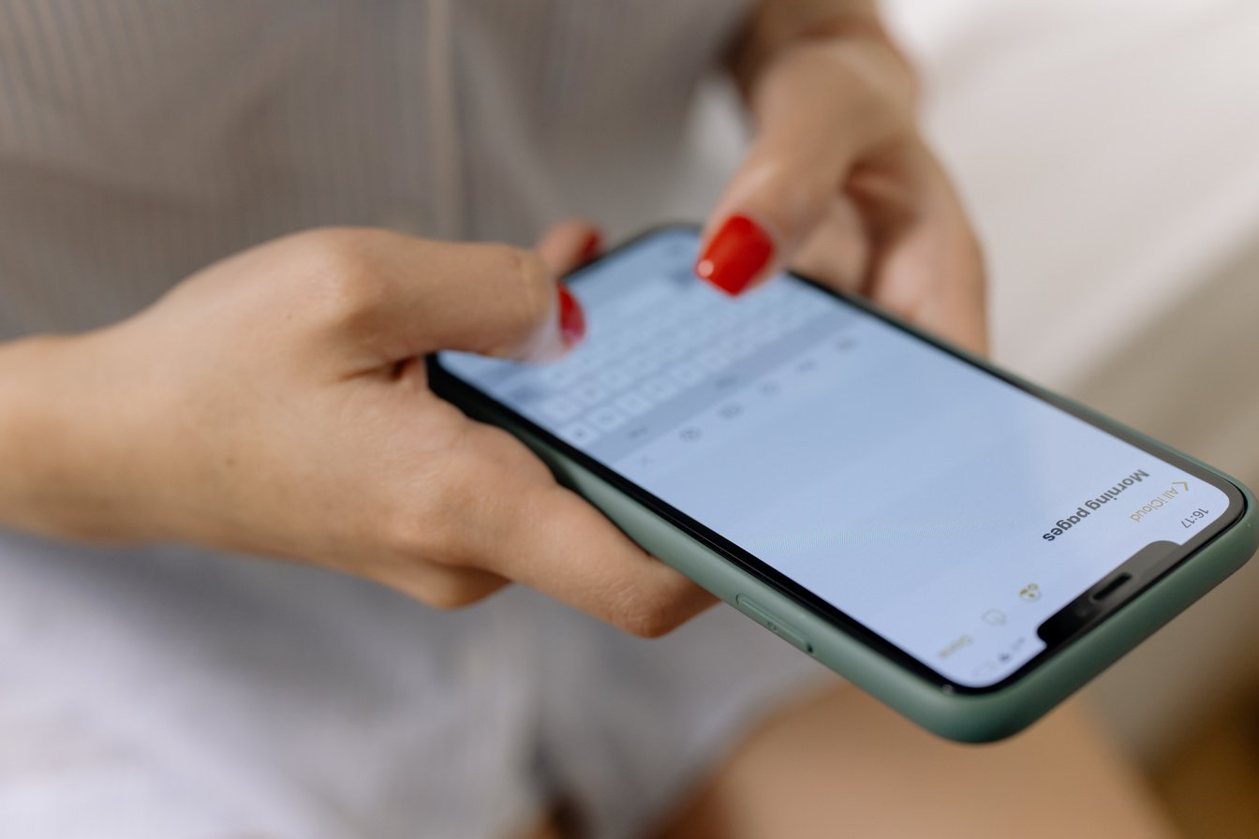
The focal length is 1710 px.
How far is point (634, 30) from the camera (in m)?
0.377
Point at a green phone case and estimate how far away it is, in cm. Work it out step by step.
Location: (890, 672)
Opposite edges: (468, 407), (1167, 622)
Apparent span = √((1167 - 468)² + (622 - 407)²) = 731 px
Real span ≈ 11.3 cm
Distance = focal length · real span / apparent span = 1710 · 11.3 / 731 = 26.4 cm
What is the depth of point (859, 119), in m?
0.340
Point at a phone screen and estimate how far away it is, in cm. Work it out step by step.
Location: (855, 455)
Opposite edges: (439, 355), (1189, 543)
Apparent span = √((1189 - 439)² + (543 - 355)²) = 773 px
Real span ≈ 13.3 cm
Distance = focal length · real span / apparent span = 1710 · 13.3 / 773 = 29.4 cm
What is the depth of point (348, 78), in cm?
34.6
